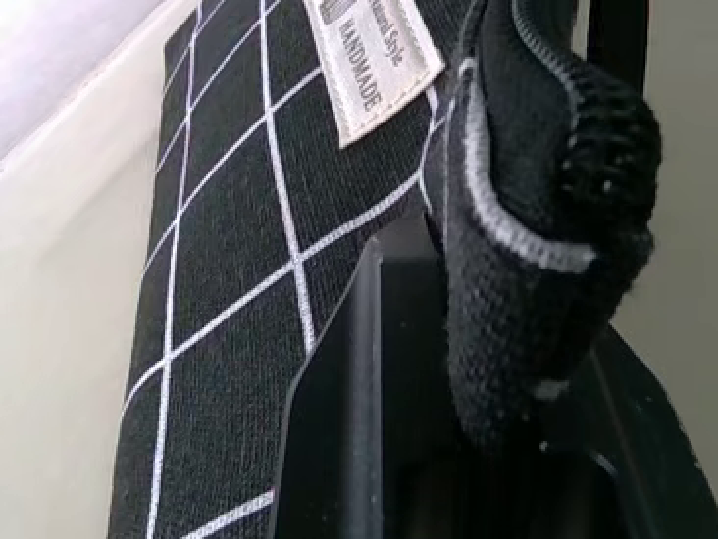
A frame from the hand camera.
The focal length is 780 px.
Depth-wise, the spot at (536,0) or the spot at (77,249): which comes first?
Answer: the spot at (536,0)
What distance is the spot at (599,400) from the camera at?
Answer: approximately 2.5 in
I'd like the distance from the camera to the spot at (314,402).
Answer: approximately 2.7 in
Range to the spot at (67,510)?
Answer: approximately 6.2 in
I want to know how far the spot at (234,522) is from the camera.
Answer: approximately 4.9 in
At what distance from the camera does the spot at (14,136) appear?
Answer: approximately 10.4 in
